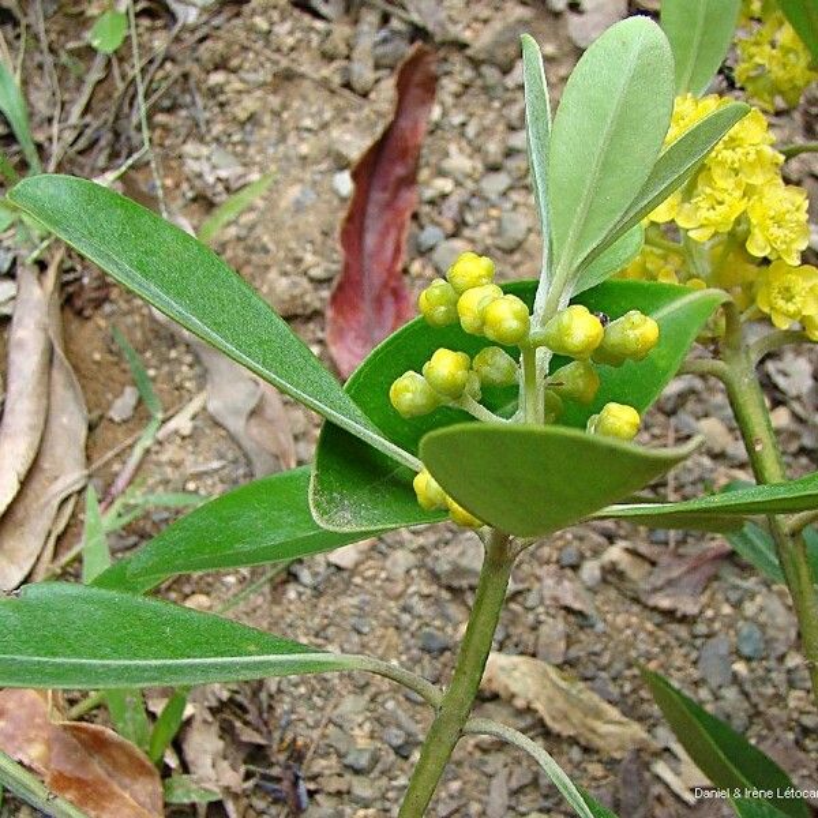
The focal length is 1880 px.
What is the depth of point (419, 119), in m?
0.640
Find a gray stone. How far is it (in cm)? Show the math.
Position in the image: (715, 663)
Edges: (715, 637), (715, 689)
Apparent size = 689 - 637 = 52 px
True size: about 1.5 cm
Depth = focal length * true size / apparent size = 1880 * 1.5 / 52 = 54.2 cm
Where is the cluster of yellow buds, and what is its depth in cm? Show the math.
Position in the image: (451, 379)
Edges: (389, 398), (514, 360)
Apparent size = sqrt((514 - 389)^2 + (398 - 360)^2) = 131 px
True size: about 2.6 cm
Depth = focal length * true size / apparent size = 1880 * 2.6 / 131 = 37.3 cm
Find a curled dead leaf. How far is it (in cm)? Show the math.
Position in the image: (382, 222)
Edges: (346, 375), (420, 45)
Apparent size = sqrt((420 - 346)^2 + (375 - 45)^2) = 338 px
True size: about 11.1 cm
Depth = focal length * true size / apparent size = 1880 * 11.1 / 338 = 61.7 cm
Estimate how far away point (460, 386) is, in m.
0.365
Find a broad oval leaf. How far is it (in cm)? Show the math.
Position in the image: (387, 481)
Edges: (314, 477), (723, 293)
Apparent size = sqrt((723 - 314)^2 + (477 - 293)^2) = 448 px
True size: about 9.7 cm
Depth = focal length * true size / apparent size = 1880 * 9.7 / 448 = 40.7 cm
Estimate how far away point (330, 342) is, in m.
0.596
